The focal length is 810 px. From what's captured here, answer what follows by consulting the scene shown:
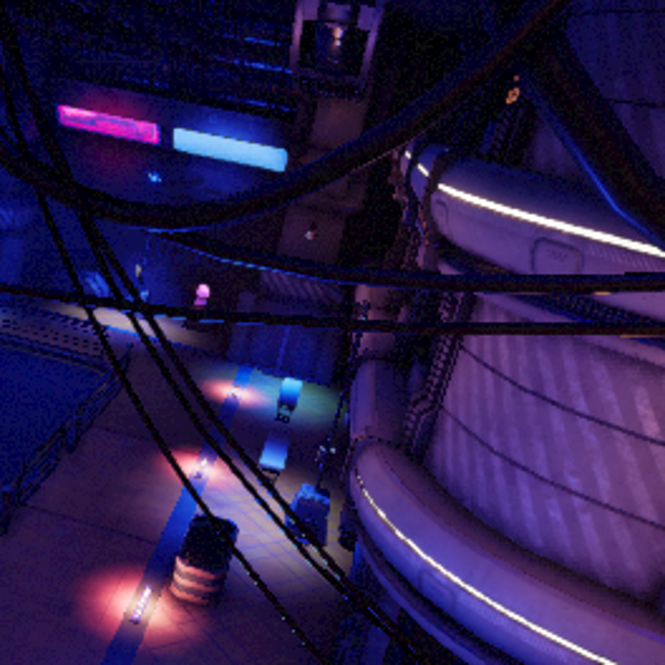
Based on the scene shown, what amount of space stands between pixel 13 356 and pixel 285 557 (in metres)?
13.0

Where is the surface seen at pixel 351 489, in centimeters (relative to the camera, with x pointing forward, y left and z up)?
(1360, -21, -262)

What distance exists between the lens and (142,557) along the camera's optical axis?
16.7 metres

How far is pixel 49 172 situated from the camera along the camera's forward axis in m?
3.32

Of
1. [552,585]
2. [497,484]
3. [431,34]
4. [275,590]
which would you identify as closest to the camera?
[552,585]

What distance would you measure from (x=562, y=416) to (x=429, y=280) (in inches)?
325

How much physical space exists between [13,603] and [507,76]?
13647 mm

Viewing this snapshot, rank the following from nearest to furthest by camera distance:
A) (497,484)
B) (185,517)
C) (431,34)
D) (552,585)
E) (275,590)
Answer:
(552,585), (497,484), (275,590), (185,517), (431,34)

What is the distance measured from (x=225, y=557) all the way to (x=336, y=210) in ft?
53.3

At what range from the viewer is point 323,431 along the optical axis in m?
26.3

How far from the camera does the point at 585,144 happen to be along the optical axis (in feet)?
11.1

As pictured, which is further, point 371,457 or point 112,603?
point 112,603

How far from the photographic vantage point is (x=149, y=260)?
33.4 meters

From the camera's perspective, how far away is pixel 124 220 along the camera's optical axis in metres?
3.34

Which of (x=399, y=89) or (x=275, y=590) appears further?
(x=399, y=89)

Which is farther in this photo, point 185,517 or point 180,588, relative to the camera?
point 185,517

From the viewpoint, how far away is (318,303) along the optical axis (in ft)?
99.9

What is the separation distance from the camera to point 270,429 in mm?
23392

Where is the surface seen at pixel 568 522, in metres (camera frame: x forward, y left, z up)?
(11.29, -2.89, -2.49)

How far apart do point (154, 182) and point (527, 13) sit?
30958 mm

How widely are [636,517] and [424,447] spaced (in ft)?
11.0

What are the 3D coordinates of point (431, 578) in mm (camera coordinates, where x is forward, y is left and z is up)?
(11413, -1243, -3362)

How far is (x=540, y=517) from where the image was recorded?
11437 mm
